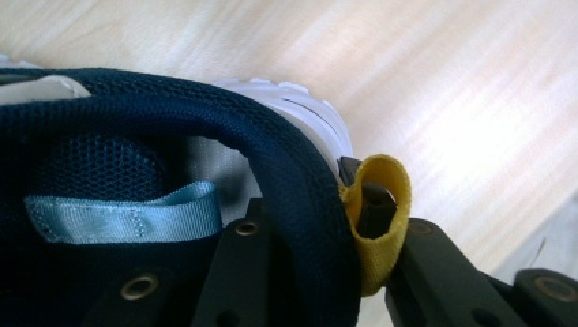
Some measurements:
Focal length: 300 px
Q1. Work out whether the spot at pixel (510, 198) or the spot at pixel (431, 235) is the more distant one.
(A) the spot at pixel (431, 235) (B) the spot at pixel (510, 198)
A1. B

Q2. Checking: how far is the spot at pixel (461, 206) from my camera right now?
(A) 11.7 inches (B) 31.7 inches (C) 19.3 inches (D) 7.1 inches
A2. D

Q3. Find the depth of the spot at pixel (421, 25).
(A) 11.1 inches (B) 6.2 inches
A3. B

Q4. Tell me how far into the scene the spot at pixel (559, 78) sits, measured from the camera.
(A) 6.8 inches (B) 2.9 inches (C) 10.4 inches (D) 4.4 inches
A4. A

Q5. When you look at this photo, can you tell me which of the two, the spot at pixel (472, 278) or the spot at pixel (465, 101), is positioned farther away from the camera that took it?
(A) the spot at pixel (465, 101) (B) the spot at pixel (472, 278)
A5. A

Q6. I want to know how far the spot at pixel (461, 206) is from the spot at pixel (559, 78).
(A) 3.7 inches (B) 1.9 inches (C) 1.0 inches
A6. A

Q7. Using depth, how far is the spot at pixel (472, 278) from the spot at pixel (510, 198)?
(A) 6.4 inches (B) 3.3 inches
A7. A

